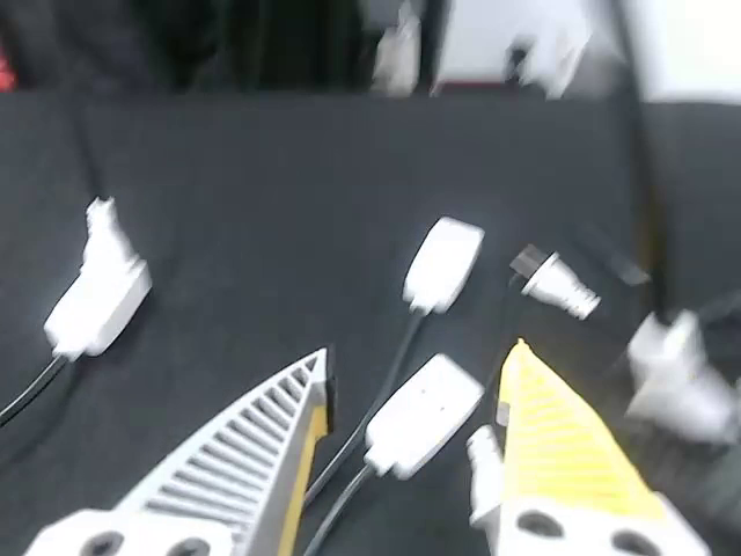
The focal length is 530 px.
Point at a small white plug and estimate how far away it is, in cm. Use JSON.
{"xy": [484, 469], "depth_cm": 23.4}
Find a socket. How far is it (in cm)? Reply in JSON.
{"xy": [422, 416], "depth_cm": 24.0}
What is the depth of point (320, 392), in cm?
11.0
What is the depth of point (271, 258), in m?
0.322
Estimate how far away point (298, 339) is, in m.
0.285
